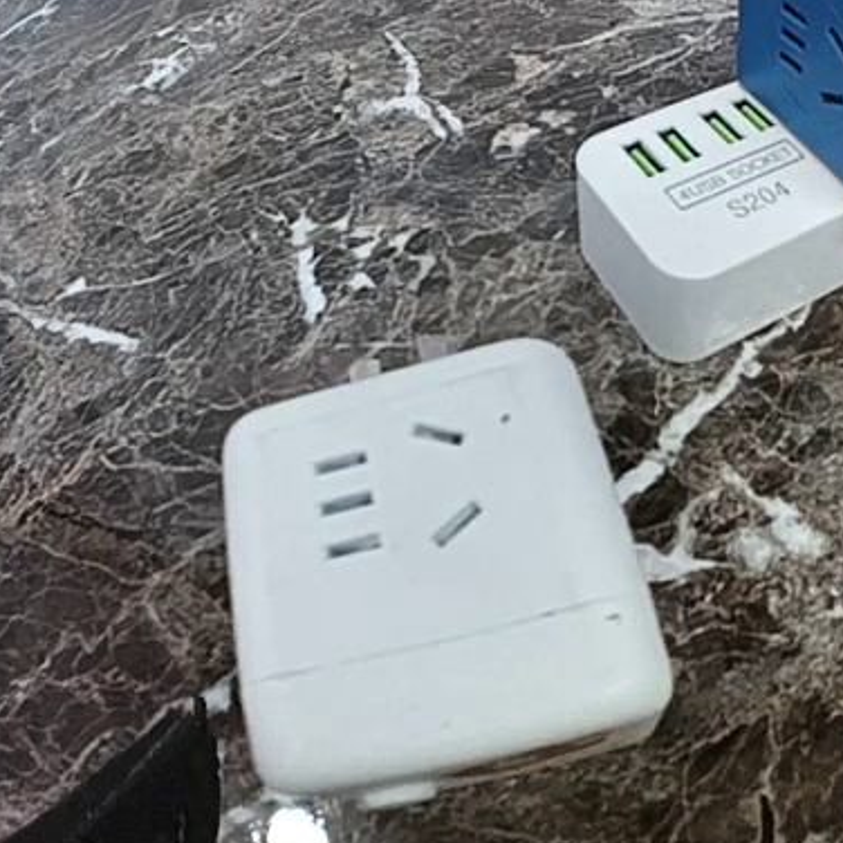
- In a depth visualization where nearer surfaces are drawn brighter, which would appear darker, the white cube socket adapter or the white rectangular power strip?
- The white rectangular power strip.
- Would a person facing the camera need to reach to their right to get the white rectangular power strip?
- No.
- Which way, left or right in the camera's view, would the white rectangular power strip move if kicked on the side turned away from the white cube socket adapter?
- Left.
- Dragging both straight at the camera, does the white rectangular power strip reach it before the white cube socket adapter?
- No.
